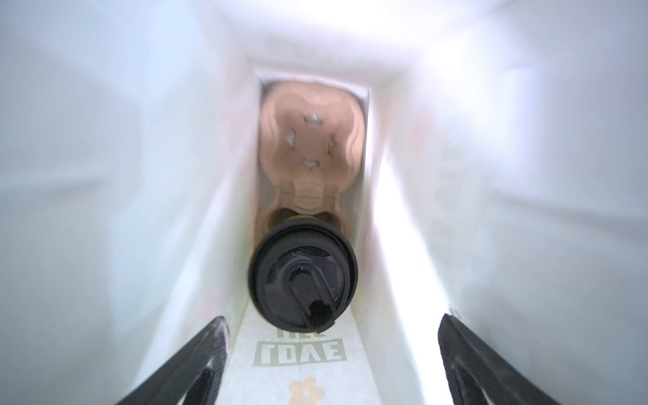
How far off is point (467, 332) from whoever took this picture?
3.1 in

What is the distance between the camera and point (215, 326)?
3.3 in

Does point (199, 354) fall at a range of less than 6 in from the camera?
yes

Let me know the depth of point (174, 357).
2.6 in

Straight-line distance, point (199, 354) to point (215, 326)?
0.4 in

